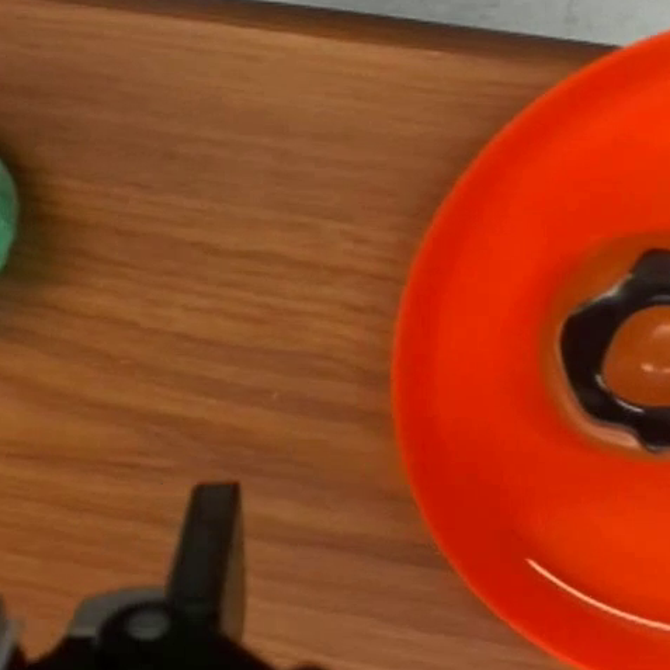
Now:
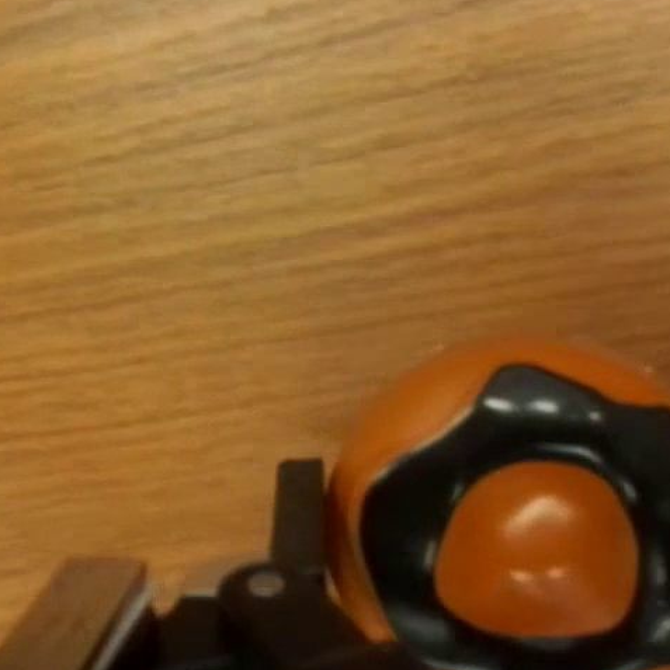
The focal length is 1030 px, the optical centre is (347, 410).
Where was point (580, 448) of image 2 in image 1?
moved
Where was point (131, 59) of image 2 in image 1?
[97, 497]
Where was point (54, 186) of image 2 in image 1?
[38, 541]
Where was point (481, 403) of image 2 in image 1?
moved
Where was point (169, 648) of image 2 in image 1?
on the gripper
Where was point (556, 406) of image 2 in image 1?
moved
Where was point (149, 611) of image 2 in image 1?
on the gripper
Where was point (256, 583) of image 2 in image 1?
on the gripper
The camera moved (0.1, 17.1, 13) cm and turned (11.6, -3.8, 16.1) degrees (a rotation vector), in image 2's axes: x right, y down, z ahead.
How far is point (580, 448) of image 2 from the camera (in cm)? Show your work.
In image 1: it moved, so can't triangulate
Estimated depth ≈ 14.0 cm
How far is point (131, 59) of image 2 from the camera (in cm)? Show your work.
In image 1: (97, 497)
Lens distortion: small
Corrected for the turn = (97, 497) rotated by (-11.6, 3.8, -16.1) degrees = (223, 768)
Shift in y = 768 − 59 = 709 px
Pixels from centre = 768 − 410 = 358 px
Depth = (focal length × move down − pixels from centre × move ahead) / shift = (1030 × 17.1 − 358 × 13) / 709 = (17613 − 4654) / 709 = 12959 / 709 = 18.3 cm
